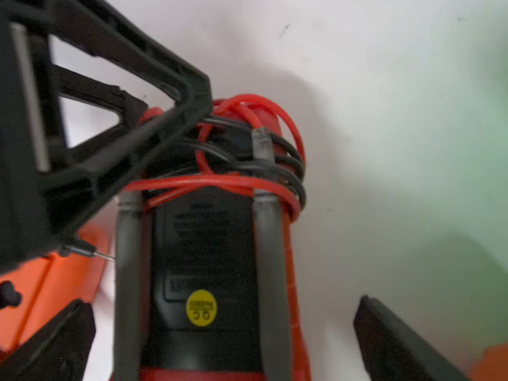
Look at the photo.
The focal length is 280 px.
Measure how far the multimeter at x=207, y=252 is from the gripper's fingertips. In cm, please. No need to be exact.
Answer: 2 cm
